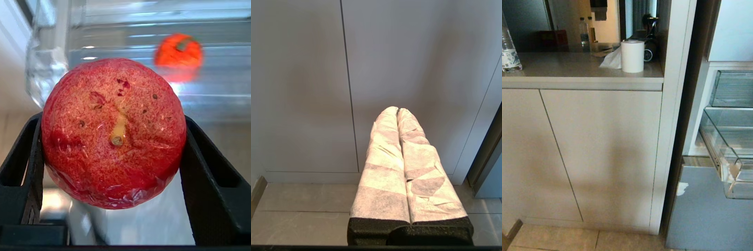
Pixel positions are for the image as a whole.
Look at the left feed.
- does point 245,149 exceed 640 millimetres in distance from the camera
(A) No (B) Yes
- B
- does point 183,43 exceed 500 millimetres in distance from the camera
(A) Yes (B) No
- B
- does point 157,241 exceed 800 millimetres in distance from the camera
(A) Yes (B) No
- A
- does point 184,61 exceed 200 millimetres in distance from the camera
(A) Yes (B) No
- A
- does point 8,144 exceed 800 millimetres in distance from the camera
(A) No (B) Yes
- B
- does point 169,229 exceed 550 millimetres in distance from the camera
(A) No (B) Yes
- B
